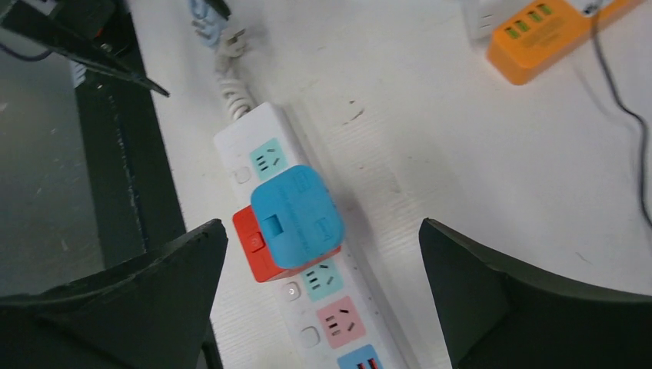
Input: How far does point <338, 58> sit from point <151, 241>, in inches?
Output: 12.0 inches
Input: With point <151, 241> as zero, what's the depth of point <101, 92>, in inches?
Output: 2.7 inches
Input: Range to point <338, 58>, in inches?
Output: 14.1 inches
